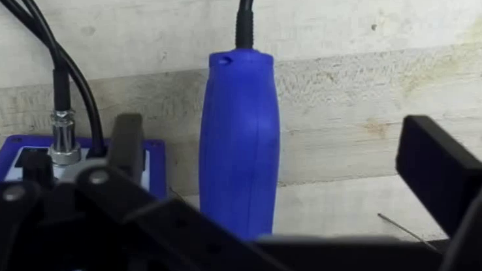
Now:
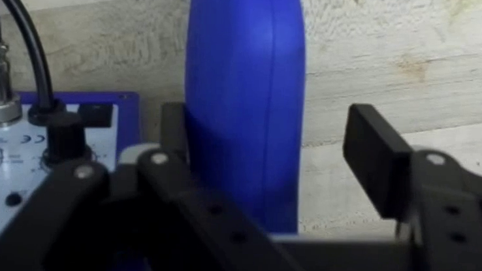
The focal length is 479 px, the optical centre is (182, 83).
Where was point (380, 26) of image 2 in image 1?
[350, 97]
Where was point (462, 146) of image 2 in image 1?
hidden
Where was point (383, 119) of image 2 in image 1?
moved
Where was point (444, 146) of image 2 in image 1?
[401, 188]
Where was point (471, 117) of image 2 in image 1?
hidden
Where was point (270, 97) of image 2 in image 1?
[254, 169]
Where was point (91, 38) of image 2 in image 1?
[131, 100]
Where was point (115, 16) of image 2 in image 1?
[150, 85]
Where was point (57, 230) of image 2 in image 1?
on the gripper
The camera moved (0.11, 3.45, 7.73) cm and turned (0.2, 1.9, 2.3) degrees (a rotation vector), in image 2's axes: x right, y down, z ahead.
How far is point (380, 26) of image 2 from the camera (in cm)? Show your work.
In image 1: (350, 97)
Lens distortion: small
Without the rotation = (350, 97) rotated by (-0.2, -1.9, -2.3) degrees = (333, 92)
Disparity in y = 92 − 26 = 66 px
Pixels from centre = 92 − 83 = 9 px
Depth = (focal length × move down − pixels from centre × move ahead) ÷ disparity = (479 × 3.45 − 9 × 7.73) ÷ 66 = (1652.55 − 69.57) ÷ 66 = 1582.98 ÷ 66 = 24.0 cm
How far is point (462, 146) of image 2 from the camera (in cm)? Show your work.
In image 1: hidden, so can't triangulate
Estimated depth ≈ 27.0 cm
